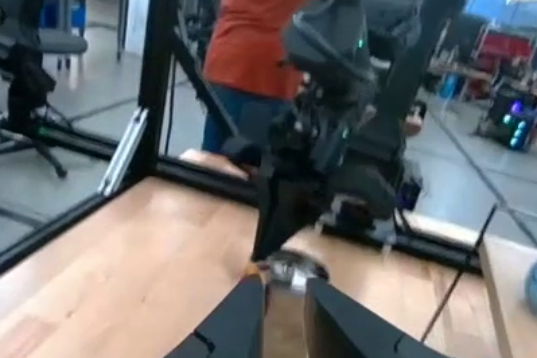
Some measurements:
(1) So is the metal can @ (290, 267) left of the fingers, or right of them?
Solution: Right for the metal can @ (290, 267).
(2) How much farther forward along the gripper's axis is the metal can @ (290, 267) than the fingertips? Round it.
Solution: I'd say 26 cm.
